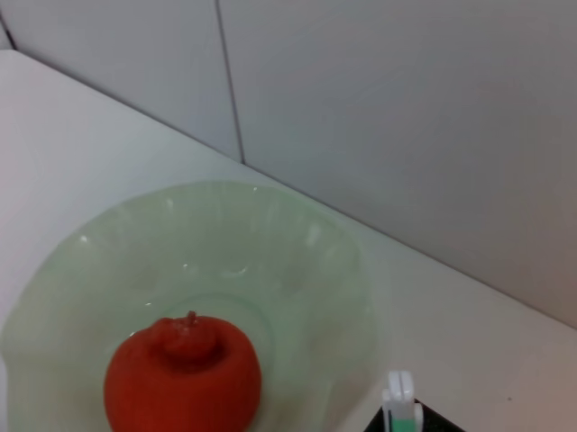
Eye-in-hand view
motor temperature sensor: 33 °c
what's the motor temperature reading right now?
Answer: the motor temperature is 33 °c.
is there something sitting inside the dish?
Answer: yes, there is
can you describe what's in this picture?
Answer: a round red object with a knobbly top sits in a pale green dish on a white surface, with a light grey wall behind it and part of the gripper at the bottom edge.
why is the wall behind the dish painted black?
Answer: it's not black, it's a whitish grey
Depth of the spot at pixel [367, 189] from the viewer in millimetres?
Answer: 399 mm
